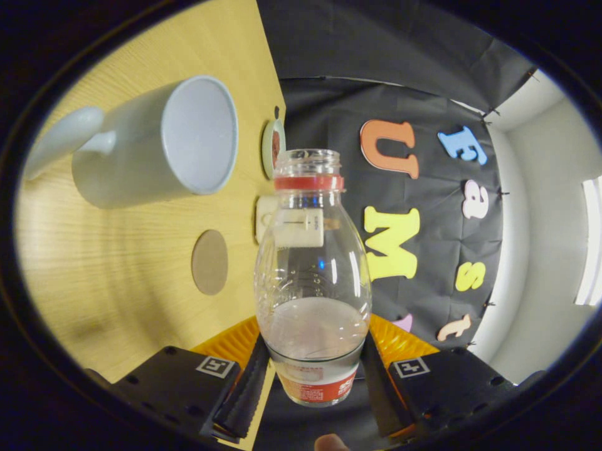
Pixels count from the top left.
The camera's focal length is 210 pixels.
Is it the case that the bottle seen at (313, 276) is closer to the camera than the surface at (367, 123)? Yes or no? yes
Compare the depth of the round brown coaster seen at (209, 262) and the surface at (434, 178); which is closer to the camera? The round brown coaster seen at (209, 262) is nearer the lens.
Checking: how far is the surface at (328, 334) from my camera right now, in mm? About 84 mm from the camera.
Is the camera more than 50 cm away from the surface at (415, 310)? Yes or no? yes
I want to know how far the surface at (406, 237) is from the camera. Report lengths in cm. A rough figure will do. It's 83 cm away.
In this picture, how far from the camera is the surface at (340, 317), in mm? The depth is 85 mm.
